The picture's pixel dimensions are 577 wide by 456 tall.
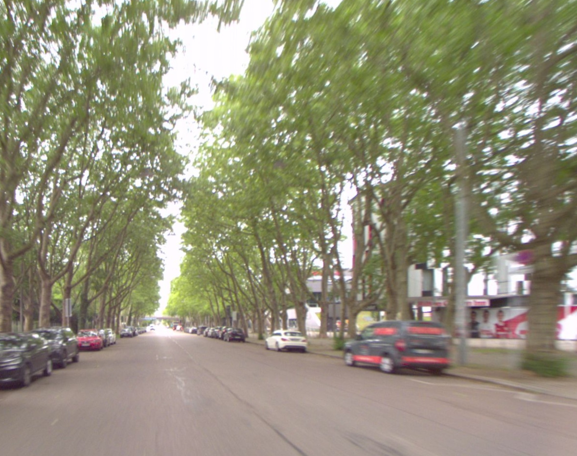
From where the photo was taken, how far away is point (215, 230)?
45.1 meters

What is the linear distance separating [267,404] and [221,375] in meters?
5.20

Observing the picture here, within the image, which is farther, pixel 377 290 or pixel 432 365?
pixel 377 290

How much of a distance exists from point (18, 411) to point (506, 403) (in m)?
10.5

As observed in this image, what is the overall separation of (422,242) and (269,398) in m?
40.4

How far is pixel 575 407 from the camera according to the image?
37.0 feet

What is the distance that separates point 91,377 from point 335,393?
775 cm

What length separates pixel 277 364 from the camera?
60.6ft

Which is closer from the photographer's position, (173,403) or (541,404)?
(173,403)

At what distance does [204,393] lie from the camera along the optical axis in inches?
394

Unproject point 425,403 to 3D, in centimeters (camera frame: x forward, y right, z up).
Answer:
(1016, 279, -374)

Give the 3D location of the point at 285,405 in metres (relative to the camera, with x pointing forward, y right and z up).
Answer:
(8.91, -0.04, -3.53)

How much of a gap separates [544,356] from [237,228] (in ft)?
113

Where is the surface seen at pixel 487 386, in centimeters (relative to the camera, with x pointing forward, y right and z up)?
(1411, 537, -456)

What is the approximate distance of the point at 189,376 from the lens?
13363 mm

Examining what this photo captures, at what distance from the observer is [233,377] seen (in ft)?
43.2

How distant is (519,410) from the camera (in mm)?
9960

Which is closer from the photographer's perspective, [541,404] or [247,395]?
[247,395]

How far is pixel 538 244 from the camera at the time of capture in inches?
607

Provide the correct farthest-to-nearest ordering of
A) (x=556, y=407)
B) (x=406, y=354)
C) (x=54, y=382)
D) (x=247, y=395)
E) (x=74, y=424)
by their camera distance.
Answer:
(x=406, y=354), (x=54, y=382), (x=556, y=407), (x=247, y=395), (x=74, y=424)

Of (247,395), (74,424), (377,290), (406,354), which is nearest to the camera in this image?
(74,424)

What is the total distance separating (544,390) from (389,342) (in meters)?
4.11

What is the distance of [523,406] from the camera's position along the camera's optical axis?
1063 centimetres
